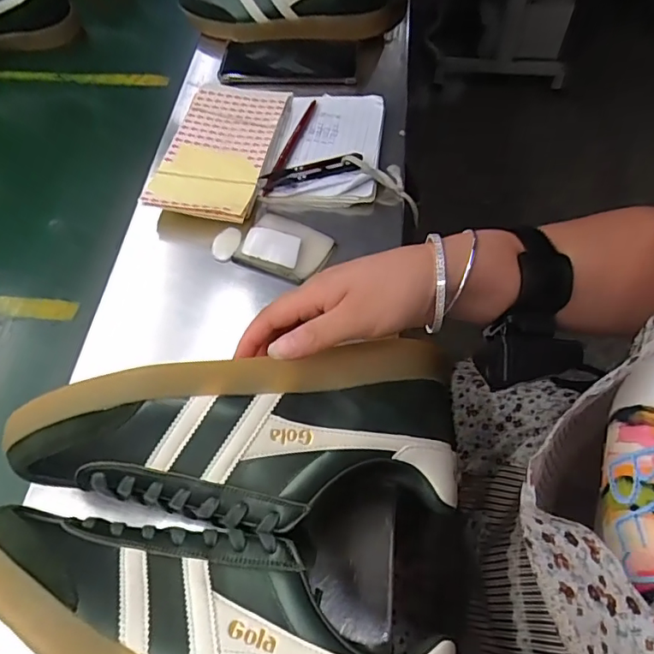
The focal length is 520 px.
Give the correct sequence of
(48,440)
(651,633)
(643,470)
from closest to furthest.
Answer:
(651,633) → (643,470) → (48,440)

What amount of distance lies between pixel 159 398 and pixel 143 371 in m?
0.019

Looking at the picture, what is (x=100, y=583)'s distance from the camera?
26.5 cm

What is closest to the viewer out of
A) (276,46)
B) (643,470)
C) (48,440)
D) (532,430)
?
(643,470)

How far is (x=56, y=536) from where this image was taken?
0.287 meters

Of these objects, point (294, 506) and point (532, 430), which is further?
point (532, 430)

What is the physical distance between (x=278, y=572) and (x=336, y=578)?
8.9 centimetres

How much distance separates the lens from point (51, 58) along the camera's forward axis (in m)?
0.723

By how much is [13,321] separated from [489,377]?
0.428 meters

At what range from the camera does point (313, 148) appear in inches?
21.44

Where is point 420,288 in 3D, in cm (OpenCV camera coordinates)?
(5.4, -2.2, 29.7)

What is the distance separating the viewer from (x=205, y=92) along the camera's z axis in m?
0.570

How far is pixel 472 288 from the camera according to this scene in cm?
32.2

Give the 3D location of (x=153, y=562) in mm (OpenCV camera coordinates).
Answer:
(-96, 130, 285)

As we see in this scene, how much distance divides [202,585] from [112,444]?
96 mm

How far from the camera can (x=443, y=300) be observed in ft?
1.051

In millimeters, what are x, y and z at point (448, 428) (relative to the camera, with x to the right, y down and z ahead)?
(77, 65, 330)

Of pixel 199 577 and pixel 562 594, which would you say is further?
pixel 199 577

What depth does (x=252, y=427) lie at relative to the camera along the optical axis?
1.013ft

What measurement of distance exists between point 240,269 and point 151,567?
0.265 m

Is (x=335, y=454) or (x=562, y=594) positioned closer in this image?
(x=562, y=594)

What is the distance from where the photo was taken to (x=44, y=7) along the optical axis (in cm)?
67.9
